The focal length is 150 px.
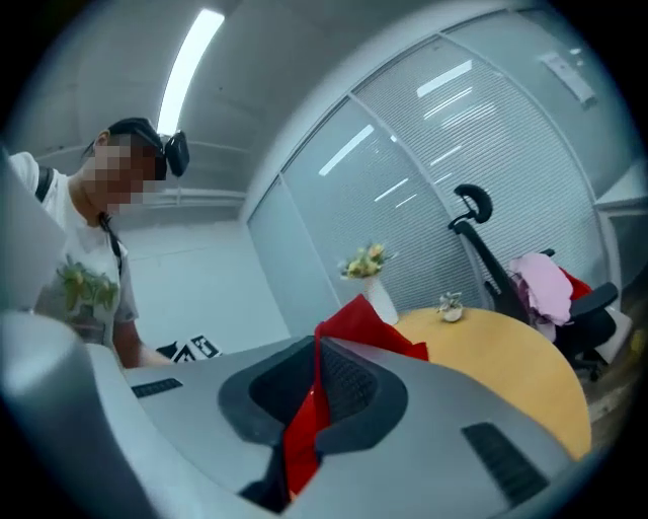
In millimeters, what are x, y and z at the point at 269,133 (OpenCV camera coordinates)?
(-654, -1666, 1581)

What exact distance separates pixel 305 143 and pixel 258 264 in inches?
67.01

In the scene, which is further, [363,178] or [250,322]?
[250,322]

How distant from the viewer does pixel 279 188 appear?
162.7 centimetres

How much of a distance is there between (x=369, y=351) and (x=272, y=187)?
1976 millimetres

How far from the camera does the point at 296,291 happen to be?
1743 millimetres

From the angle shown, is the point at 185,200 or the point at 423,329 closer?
the point at 423,329

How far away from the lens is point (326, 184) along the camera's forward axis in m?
1.241

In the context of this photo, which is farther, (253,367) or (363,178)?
(363,178)

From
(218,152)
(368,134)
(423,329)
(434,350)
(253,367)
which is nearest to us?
(253,367)

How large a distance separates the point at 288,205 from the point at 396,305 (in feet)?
4.682

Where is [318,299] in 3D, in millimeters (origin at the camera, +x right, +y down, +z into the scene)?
(-19, 391, 1543)

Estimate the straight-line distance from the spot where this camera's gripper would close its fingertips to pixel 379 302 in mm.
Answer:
580

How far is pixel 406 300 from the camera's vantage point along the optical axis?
1005 millimetres

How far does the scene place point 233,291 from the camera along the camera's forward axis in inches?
72.98

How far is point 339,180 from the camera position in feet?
3.797

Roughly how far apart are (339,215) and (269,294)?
1515 mm

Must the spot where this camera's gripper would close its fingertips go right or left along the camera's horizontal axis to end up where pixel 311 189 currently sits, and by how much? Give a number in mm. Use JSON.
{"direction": "left", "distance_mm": 77}

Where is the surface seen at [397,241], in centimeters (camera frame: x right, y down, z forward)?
(53.5, -13.8, 98.6)

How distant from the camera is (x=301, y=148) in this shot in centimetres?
134.1

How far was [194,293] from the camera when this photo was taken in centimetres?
156.5

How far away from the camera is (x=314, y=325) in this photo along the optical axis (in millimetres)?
1657

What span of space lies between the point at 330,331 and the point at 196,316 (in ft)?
6.915

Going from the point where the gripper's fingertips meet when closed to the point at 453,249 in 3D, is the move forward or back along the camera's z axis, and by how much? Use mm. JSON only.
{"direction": "forward", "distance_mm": 660}

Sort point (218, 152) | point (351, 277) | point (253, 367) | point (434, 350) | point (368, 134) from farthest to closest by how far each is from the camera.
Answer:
point (218, 152), point (368, 134), point (351, 277), point (434, 350), point (253, 367)

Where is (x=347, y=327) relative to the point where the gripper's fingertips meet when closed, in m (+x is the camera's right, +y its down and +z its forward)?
(0.029, 0.001, 0.010)

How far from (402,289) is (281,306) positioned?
1.548m
